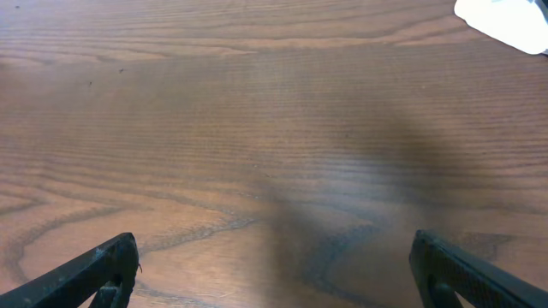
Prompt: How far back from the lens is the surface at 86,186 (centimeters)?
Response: Estimated at 24.4 centimeters.

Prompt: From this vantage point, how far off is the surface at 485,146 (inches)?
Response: Roughly 7.9 inches from the viewpoint.

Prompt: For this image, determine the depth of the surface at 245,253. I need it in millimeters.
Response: 191 millimeters from the camera.

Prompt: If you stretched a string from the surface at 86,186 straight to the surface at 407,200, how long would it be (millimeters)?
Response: They're about 263 millimeters apart.

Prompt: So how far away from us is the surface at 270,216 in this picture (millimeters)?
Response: It's roughly 202 millimeters from the lens.

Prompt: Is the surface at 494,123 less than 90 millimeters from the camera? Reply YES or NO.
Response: NO

